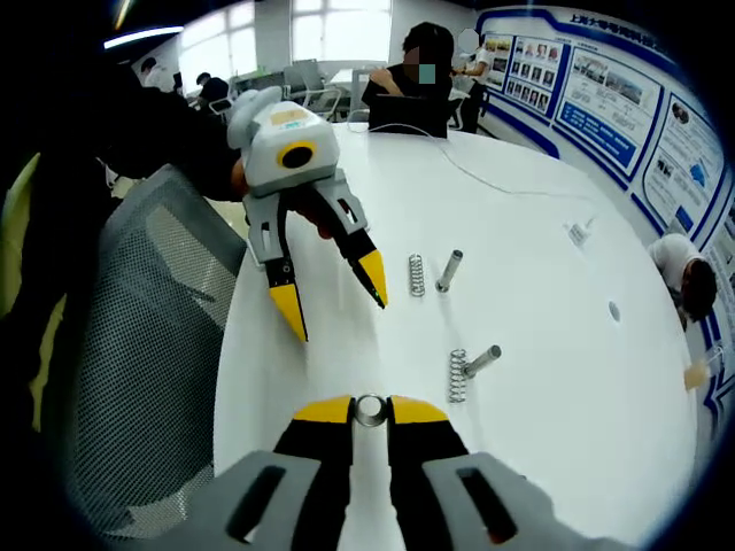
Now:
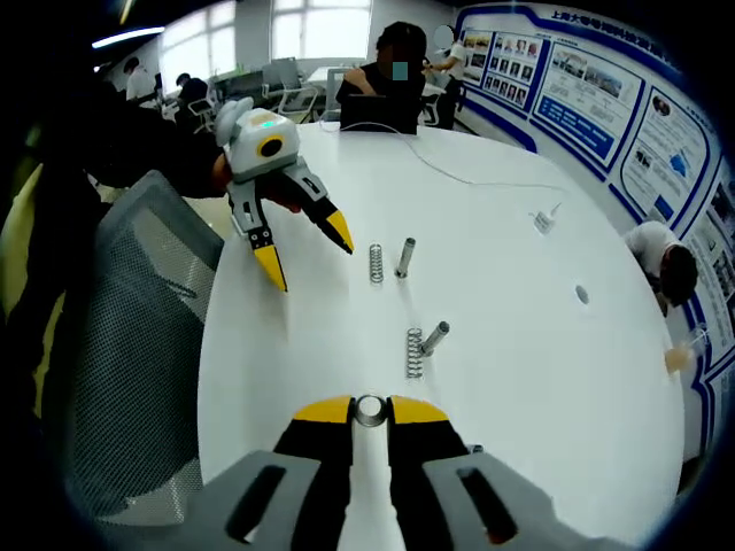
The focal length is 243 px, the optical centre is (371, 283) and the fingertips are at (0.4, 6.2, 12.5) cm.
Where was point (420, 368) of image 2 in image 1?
[464, 392]
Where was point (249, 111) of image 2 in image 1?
[272, 105]
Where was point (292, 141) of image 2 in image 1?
[328, 150]
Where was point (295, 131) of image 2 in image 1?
[333, 136]
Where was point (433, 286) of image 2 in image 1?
[475, 302]
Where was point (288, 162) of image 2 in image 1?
[322, 175]
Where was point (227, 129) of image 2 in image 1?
[242, 126]
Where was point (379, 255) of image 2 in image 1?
[420, 267]
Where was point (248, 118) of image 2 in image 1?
[269, 115]
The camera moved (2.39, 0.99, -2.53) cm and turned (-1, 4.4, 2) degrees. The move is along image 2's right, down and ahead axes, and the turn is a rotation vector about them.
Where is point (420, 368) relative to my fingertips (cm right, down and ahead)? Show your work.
Match in image 1: (464, 392)
Lens distortion: too large to triangulate
Depth ≈ 23.6 cm
Right of the camera ≈ 5.1 cm
Down from the camera ≈ 8.8 cm
From the fingertips = (right, down, depth) - fingertips = (5.1, 8.8, 23.6) - (0.4, 6.2, 12.5) = (4.7, 2.6, 11.1) cm
Between the fingers? no
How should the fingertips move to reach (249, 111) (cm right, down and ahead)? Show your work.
Match in image 1: (272, 105)
Lens distortion: too large to triangulate
Depth ≈ 16.9 cm
Right of the camera ≈ -11.8 cm
Down from the camera ≈ -16.7 cm
From the fingertips = (right, down, depth) - fingertips = (-11.8, -16.7, 16.9) - (0.4, 6.2, 12.5) = (-12.2, -22.9, 4.4) cm
Between the fingers? no
